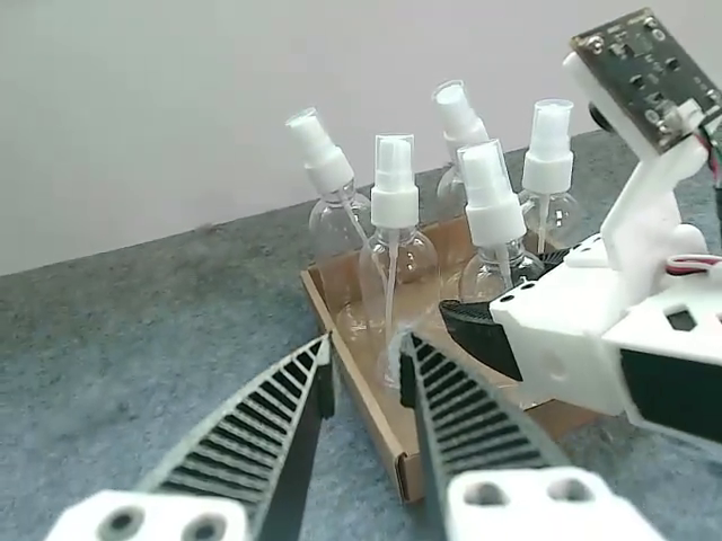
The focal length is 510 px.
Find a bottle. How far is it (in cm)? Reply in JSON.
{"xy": [399, 237], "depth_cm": 25.0}
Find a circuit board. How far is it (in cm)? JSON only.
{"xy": [633, 55], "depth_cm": 14.0}
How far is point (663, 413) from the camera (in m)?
0.134
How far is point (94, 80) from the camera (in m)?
0.387
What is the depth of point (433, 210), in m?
0.446
